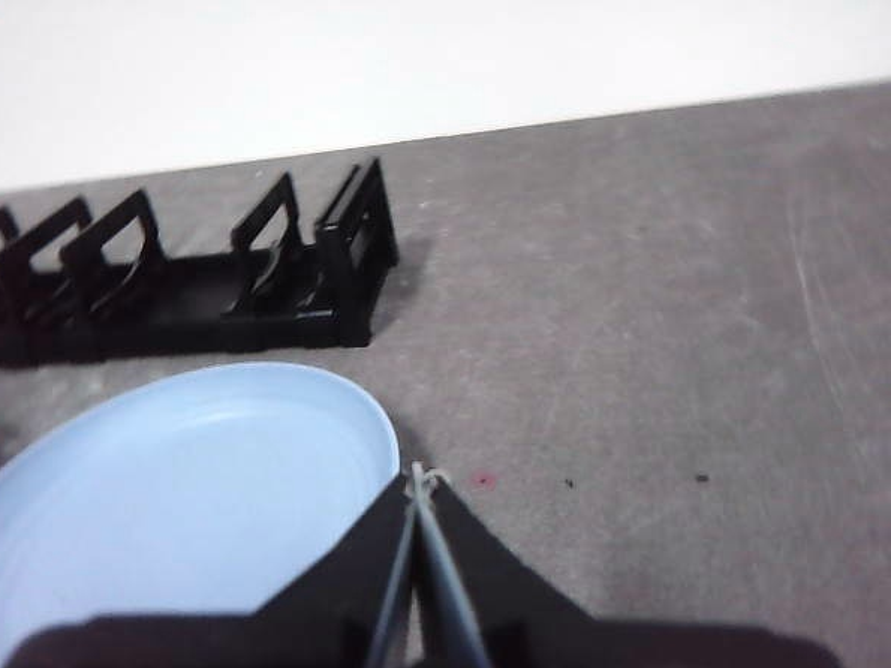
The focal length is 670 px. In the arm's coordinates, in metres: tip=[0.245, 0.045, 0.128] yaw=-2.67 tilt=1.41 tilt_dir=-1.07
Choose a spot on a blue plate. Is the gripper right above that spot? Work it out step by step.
Blue plate: at (174, 511)
Going straight down, the gripper lands: below the image
Error right in the image: about -0.138 m
Error up in the image: about 0.133 m
Image right, in the arm's axes = (cos(yaw), sin(yaw)) = (cos(-2.67), sin(-2.67)) = (-0.891, -0.454)
Image up, in the arm's axes = (-sin(yaw), cos(yaw)) = (0.454, -0.891)
Move = error right * image right + error up * image up = -0.138 * (-0.891, -0.454) + 0.133 * (0.454, -0.891) = (0.183, -0.056) m
Goal = tip + move = (0.245, 0.045) + (0.183, -0.056) = (0.428, -0.011) m
Length of the move = sqrt(0.183^2 + (-0.056)^2) = 0.191 m
Lined up (within 0.02 m)? 0.191 >= 0.02, so no
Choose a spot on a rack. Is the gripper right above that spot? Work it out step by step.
Rack: at (159, 286)
Going straight down, the gripper lands: below the image
Error right in the image: about -0.220 m
Error up in the image: about 0.366 m
Image right, in the arm's axes = (cos(yaw), sin(yaw)) = (cos(-2.67), sin(-2.67)) = (-0.891, -0.454)
Image up, in the arm's axes = (-sin(yaw), cos(yaw)) = (0.454, -0.891)
Move = error right * image right + error up * image up = -0.220 * (-0.891, -0.454) + 0.366 * (0.454, -0.891) = (0.362, -0.226) m
Goal = tip + move = (0.245, 0.045) + (0.362, -0.226) = (0.607, -0.181) m
Length of the move = sqrt(0.362^2 + (-0.226)^2) = 0.427 m
Lined up (within 0.02 m)? 0.427 >= 0.02, so no
